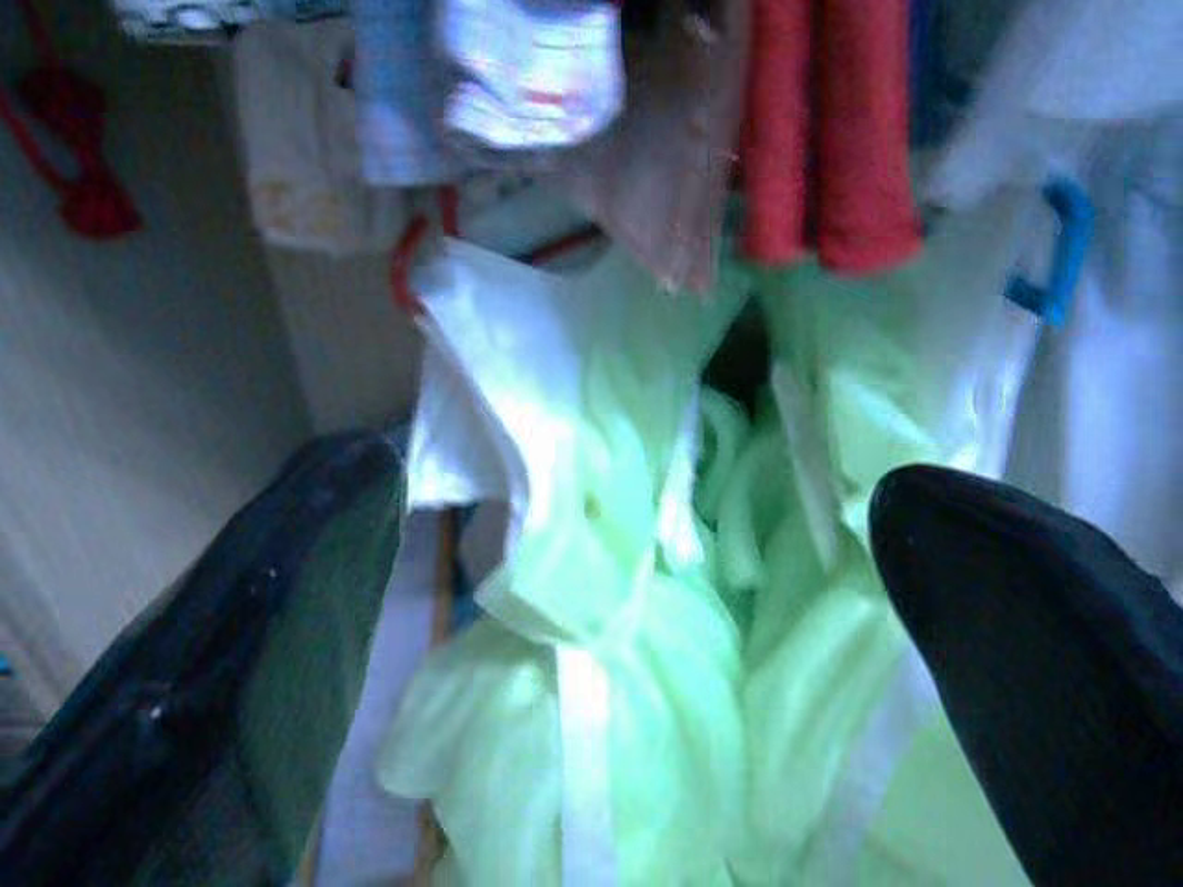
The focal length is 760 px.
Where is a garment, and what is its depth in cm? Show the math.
Location: (827, 185)
Edges: (745, 136), (906, 136)
Apparent span = 906 - 745 = 161 px
Actual span ≈ 4.4 cm
Depth = focal length · actual span / apparent span = 760 · 4.4 / 161 = 20.8 cm
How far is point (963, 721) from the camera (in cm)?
8.4
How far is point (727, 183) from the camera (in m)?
0.23
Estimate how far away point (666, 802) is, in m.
0.45
